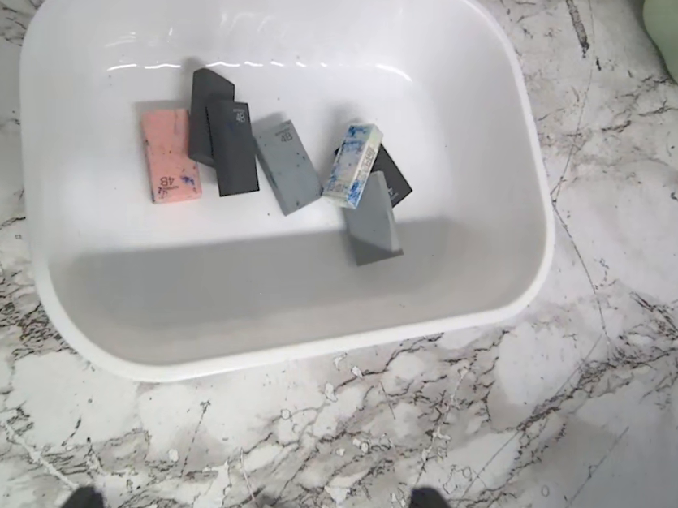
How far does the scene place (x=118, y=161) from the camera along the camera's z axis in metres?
0.25

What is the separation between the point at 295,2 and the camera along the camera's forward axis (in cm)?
25.5

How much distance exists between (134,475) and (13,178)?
0.14 m

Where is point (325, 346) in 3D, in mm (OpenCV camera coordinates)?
(-7, 34, 224)

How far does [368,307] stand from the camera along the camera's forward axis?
0.30 metres

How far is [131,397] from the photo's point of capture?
0.25 m

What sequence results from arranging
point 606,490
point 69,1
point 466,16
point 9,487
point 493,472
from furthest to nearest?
point 606,490 > point 493,472 > point 466,16 > point 9,487 > point 69,1

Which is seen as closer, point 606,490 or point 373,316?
point 373,316

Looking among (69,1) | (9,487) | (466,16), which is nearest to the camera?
(69,1)

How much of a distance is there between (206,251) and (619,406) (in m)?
0.27

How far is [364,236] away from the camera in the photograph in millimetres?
298

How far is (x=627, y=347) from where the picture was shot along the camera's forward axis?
386mm

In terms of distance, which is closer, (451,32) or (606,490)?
(451,32)

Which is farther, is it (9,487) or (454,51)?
(454,51)

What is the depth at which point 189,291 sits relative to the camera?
26.2cm

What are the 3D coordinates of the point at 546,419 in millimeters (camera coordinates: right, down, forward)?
(115, 88, 351)

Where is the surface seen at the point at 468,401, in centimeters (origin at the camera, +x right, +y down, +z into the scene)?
(6.8, 7.5, 32.9)

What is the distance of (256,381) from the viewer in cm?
27.5

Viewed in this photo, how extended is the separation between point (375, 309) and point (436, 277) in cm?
4.3

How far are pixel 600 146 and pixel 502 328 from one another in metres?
0.15

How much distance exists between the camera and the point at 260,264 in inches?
11.05

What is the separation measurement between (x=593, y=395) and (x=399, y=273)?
14.5cm
